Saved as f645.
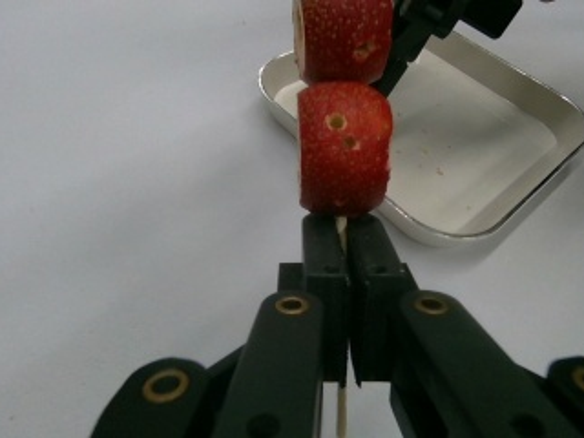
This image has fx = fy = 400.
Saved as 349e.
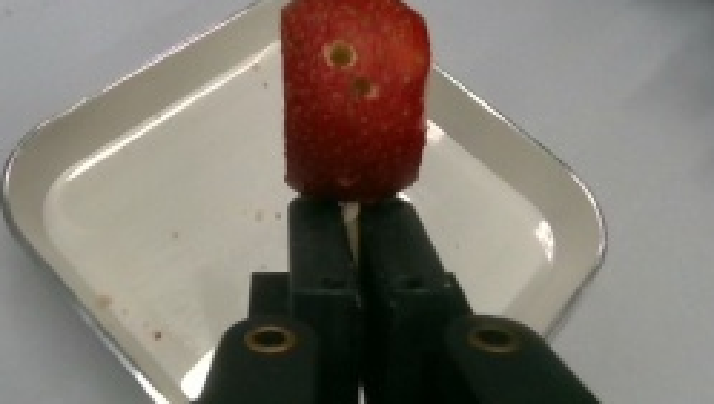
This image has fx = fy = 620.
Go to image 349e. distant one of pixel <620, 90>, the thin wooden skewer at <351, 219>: pixel <620, 90>
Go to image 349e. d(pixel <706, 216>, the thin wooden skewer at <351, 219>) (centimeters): 21
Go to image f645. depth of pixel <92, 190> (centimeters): 18
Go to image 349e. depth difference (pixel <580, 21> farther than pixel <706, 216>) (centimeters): 5
